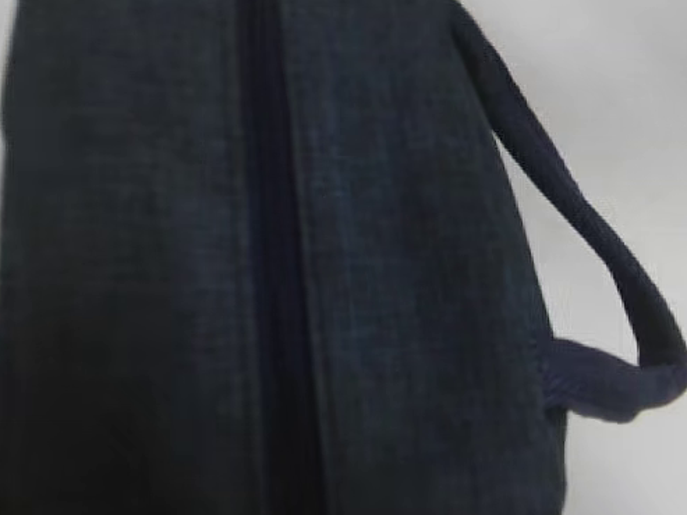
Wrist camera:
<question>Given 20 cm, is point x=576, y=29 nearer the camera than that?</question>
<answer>no</answer>
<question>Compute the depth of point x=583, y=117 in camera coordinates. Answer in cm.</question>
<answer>41.7 cm</answer>
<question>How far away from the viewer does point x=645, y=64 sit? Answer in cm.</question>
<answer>43.8 cm</answer>
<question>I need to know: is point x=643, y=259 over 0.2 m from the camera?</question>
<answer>yes</answer>
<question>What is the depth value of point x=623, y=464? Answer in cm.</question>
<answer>33.7 cm</answer>
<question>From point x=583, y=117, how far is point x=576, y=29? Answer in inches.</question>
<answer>2.7 in</answer>
